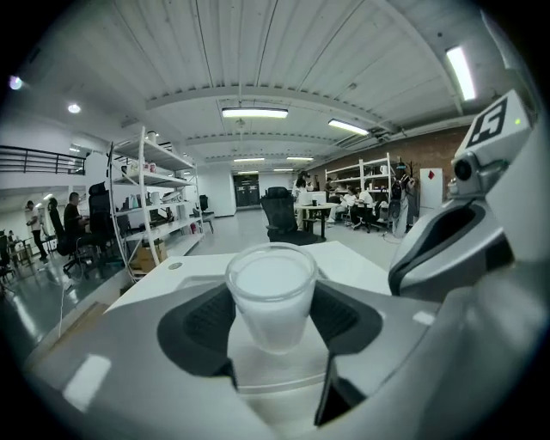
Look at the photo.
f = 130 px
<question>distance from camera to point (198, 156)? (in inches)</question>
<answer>Around 147.1 inches.</answer>
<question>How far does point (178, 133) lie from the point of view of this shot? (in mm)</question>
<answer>Close to 2210 millimetres.</answer>
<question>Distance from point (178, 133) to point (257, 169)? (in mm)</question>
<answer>My estimate is 2924 millimetres.</answer>
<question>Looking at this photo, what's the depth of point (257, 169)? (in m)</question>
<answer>I'd estimate 4.711 metres.</answer>
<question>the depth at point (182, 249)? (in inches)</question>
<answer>Close to 71.5 inches.</answer>
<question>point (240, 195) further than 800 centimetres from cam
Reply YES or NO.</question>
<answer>NO</answer>
